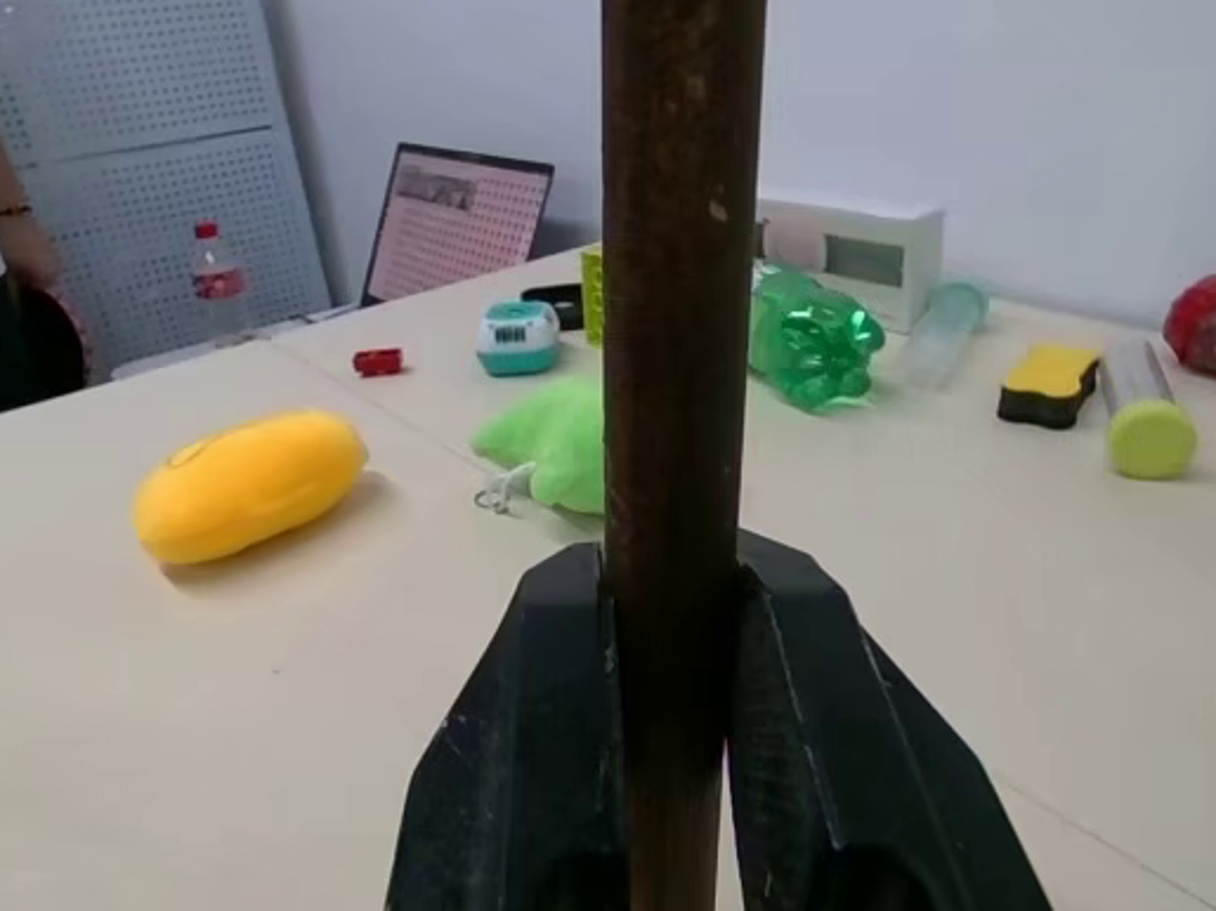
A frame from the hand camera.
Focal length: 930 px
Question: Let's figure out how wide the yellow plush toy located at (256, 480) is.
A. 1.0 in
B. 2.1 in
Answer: B

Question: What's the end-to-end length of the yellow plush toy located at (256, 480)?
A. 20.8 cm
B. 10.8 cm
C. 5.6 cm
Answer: B

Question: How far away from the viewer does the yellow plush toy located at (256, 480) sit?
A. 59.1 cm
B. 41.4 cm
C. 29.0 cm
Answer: B

